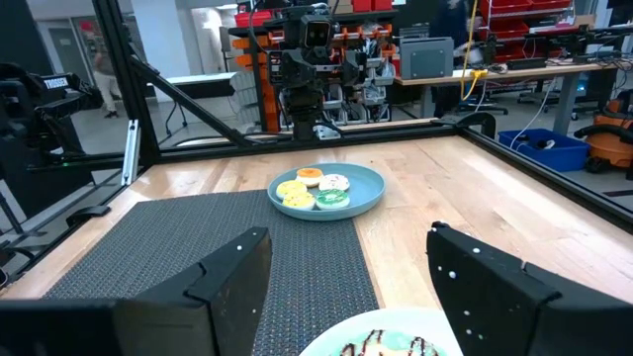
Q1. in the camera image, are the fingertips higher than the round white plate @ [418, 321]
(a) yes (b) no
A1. a

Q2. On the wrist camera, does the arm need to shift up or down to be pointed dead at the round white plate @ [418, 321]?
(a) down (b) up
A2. a

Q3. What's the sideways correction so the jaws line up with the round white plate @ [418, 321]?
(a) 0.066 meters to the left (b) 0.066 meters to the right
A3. b

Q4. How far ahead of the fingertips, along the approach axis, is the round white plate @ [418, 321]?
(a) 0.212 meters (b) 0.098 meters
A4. b

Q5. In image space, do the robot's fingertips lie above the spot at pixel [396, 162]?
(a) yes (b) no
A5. b

